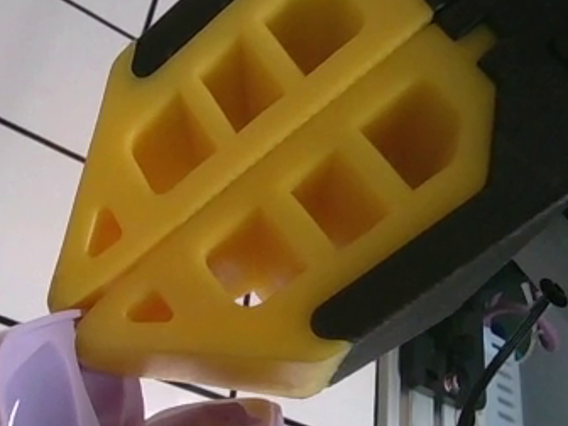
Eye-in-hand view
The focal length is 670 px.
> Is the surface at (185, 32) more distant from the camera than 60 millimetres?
Yes.
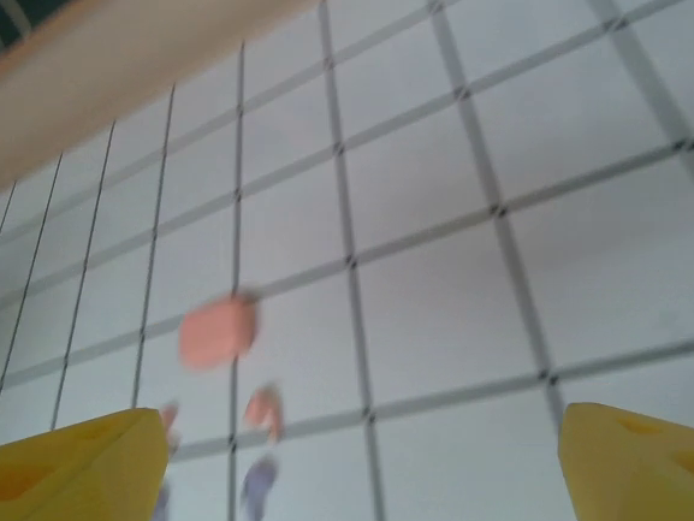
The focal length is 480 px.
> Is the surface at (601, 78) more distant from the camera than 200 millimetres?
Yes.
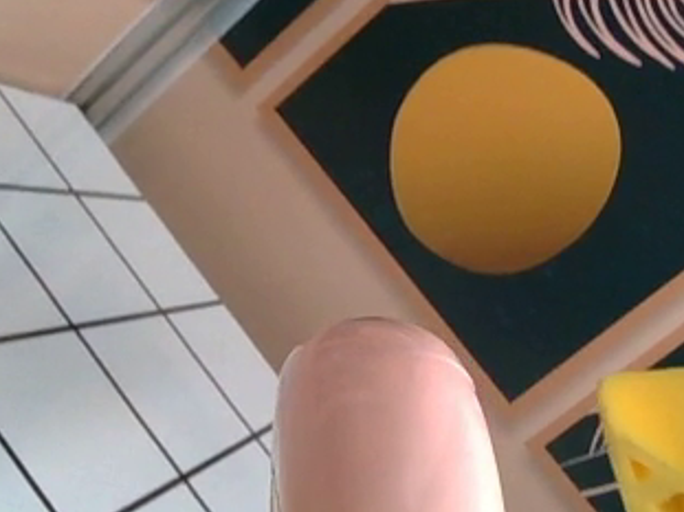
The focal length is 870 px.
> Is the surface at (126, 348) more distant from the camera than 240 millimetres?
Yes.
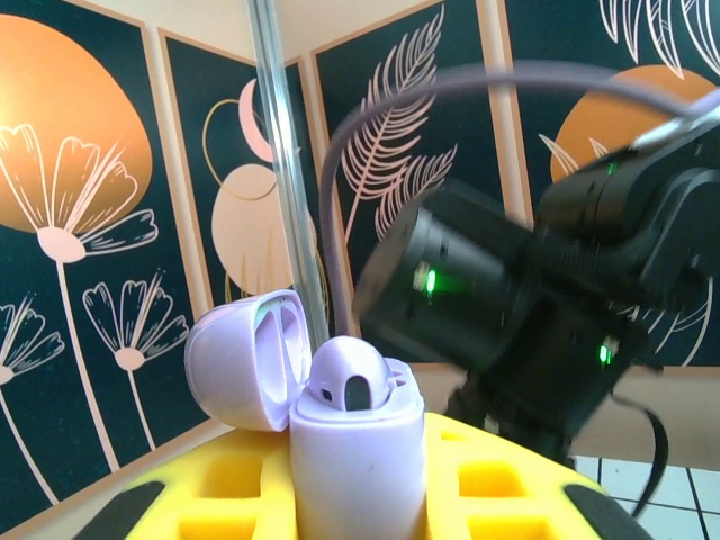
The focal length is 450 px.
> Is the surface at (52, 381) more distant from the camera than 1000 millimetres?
No.
